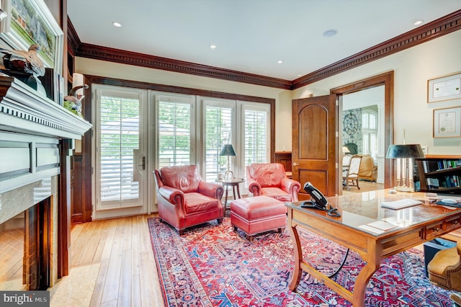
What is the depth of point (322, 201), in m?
1.724
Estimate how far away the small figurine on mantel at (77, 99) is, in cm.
199.7
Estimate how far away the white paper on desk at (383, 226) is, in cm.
136.7
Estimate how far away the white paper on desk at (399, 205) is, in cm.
182.5
